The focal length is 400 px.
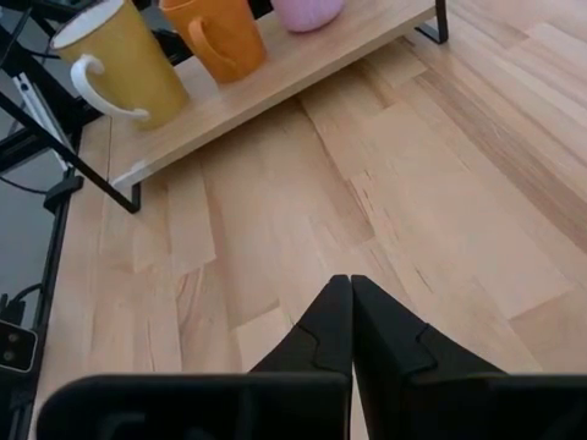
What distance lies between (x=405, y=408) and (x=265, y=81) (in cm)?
42.5

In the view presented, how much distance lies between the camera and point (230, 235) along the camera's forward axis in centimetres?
38.6

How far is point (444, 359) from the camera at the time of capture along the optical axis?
0.200ft

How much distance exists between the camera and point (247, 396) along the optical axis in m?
0.04

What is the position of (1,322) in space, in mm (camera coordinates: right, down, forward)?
(-264, 93, 374)

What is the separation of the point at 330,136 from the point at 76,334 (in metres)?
0.32

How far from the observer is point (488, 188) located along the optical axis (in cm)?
30.3

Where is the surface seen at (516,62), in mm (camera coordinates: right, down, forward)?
(216, -152, 371)

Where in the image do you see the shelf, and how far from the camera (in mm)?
(284, 80), 429 mm

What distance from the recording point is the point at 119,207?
0.49 metres

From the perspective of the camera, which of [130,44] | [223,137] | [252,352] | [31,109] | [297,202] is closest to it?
[252,352]

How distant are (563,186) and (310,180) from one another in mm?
212

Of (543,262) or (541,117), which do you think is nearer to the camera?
(543,262)

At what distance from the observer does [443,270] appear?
0.914 feet

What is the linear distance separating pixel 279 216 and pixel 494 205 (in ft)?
0.61

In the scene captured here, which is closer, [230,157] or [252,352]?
[252,352]

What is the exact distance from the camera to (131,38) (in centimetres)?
40.9

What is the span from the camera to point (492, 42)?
0.40 metres
